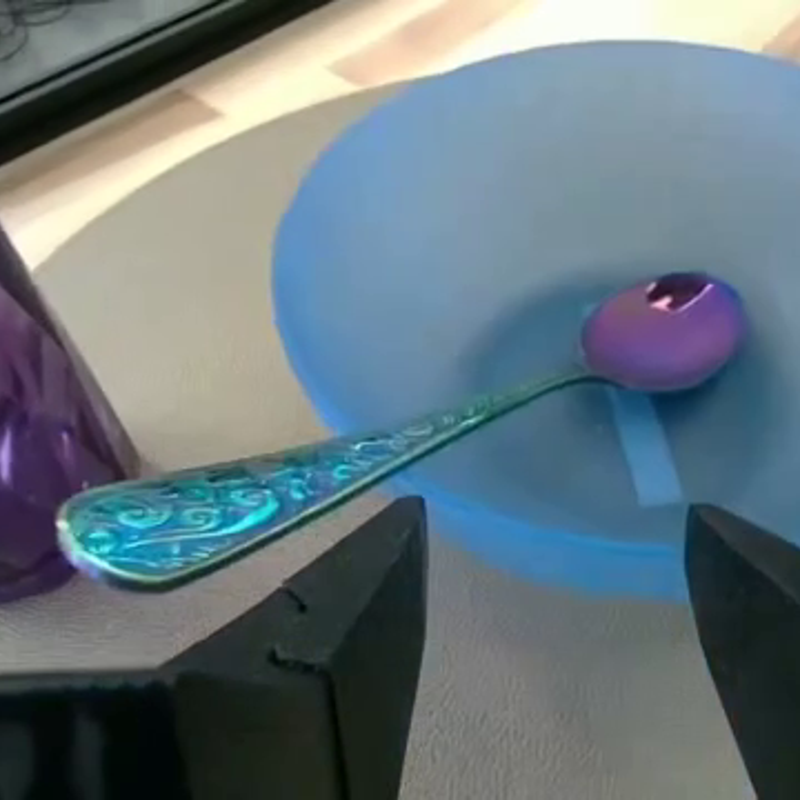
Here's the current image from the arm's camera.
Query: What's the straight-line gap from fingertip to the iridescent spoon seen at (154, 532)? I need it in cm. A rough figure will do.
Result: Approx. 6 centimetres
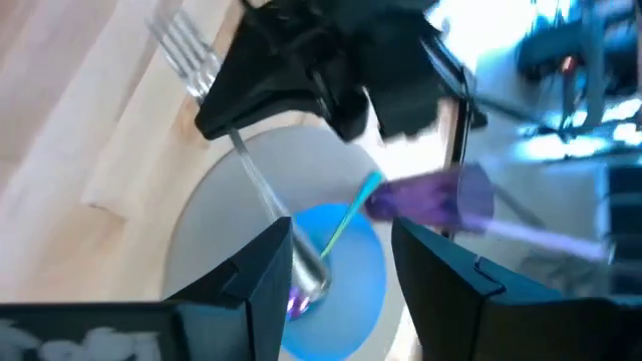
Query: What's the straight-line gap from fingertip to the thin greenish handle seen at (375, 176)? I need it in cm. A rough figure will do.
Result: Approx. 27 centimetres
